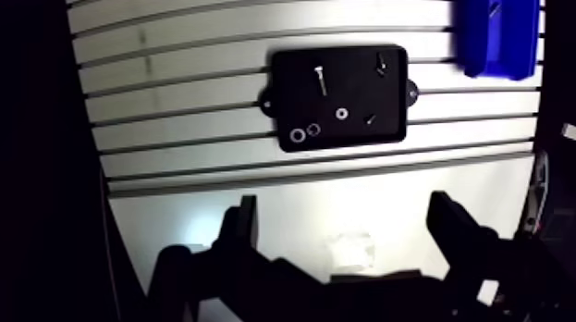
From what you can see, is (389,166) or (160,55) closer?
(160,55)

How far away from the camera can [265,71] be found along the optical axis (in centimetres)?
50.6

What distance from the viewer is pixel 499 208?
61.1cm

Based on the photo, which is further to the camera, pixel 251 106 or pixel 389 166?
pixel 389 166

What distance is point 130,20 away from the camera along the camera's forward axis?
46.0cm

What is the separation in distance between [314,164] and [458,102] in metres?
0.261

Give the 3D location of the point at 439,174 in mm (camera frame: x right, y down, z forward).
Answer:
(262, 23, 574)

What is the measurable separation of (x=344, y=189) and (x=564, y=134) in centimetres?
189.8

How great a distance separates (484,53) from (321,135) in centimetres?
27.8

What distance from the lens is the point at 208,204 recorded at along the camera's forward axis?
57.1cm

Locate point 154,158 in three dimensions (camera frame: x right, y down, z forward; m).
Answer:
(-0.215, -0.004, 0.546)

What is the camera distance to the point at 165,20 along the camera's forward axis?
0.460 m

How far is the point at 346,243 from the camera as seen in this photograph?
0.619 meters

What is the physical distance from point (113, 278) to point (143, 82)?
379mm

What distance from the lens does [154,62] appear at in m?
0.484

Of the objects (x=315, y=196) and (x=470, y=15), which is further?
(x=315, y=196)

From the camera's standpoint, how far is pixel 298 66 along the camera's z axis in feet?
1.625

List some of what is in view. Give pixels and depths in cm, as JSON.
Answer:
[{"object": "blue bin", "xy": [474, 40], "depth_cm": 45.4}, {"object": "long pale screw", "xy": [322, 83], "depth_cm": 49.9}, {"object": "small dark screw", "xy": [372, 118], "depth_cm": 52.9}, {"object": "black tray", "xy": [349, 136], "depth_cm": 54.2}, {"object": "short dark bolt", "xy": [381, 61], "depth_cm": 49.4}]
